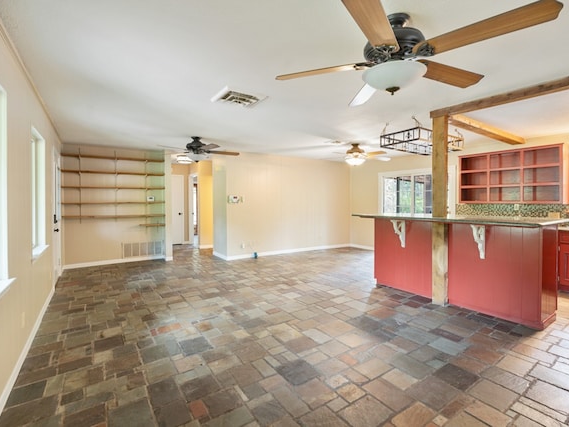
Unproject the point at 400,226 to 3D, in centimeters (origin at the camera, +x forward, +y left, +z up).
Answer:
(430, -167, -19)

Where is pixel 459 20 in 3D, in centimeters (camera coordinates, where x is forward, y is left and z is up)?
(190, -111, 123)

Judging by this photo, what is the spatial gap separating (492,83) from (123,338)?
14.4 ft

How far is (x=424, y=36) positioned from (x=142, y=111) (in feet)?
10.6

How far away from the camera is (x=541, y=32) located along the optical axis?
205 centimetres

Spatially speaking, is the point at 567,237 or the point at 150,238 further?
the point at 150,238

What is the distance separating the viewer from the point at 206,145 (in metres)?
5.25

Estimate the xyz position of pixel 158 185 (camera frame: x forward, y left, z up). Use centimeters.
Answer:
(676, 288, 64)

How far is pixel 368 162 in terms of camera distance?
829 centimetres

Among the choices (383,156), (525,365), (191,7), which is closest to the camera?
(191,7)

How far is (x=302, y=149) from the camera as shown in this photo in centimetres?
658

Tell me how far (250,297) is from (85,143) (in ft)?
15.2

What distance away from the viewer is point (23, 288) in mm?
2566

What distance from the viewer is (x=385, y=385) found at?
2131 millimetres

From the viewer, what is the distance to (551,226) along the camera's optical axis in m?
3.26

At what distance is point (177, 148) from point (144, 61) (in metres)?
4.08

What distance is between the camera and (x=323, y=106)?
11.7 feet

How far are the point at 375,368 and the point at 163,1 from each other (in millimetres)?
2893

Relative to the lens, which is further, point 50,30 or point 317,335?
point 317,335

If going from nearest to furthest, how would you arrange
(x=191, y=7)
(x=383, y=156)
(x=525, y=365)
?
(x=191, y=7)
(x=525, y=365)
(x=383, y=156)

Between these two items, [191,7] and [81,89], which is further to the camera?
[81,89]

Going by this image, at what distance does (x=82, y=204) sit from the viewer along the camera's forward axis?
5936mm

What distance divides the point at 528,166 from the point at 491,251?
2804mm
